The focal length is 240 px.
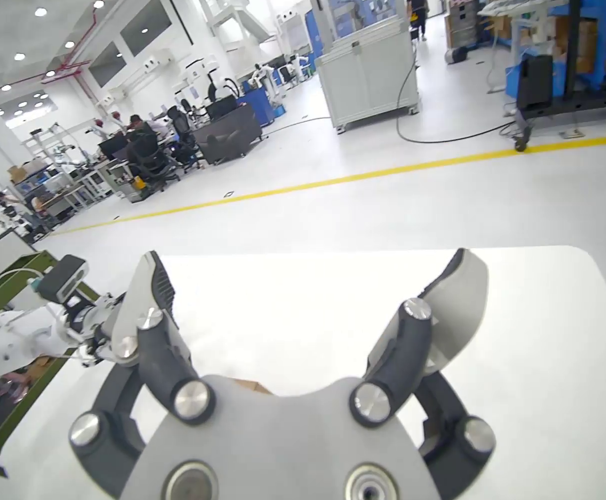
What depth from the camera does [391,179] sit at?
177.9 centimetres

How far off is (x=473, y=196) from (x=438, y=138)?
3.061ft

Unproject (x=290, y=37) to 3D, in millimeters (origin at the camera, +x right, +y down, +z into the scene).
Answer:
(-302, -5242, 5357)

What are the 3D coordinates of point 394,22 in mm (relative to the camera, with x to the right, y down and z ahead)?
(783, -1933, 1832)

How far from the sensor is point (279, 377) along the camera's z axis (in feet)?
1.175

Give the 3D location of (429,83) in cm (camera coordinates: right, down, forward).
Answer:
(178.3, -234.3, 316.4)

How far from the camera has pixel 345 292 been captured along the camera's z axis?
42.5 centimetres

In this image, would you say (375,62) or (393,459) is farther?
(375,62)

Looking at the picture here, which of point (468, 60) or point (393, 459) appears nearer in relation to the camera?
point (393, 459)

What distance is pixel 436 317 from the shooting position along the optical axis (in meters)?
0.078

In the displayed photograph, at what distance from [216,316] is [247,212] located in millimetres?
1804

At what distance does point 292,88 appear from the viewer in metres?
5.645

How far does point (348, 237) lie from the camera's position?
146.7 cm

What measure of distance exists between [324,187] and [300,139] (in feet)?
5.058

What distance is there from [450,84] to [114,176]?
5.322m

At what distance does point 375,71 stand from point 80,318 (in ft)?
8.994

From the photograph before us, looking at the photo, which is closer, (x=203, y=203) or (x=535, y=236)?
(x=535, y=236)

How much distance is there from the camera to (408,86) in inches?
85.13

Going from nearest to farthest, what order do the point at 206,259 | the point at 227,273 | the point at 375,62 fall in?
the point at 227,273
the point at 206,259
the point at 375,62

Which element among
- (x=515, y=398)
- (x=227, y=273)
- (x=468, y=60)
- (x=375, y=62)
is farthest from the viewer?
(x=468, y=60)

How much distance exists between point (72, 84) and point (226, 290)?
8.420 meters

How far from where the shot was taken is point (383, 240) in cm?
134.5

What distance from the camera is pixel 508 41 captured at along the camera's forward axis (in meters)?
2.965
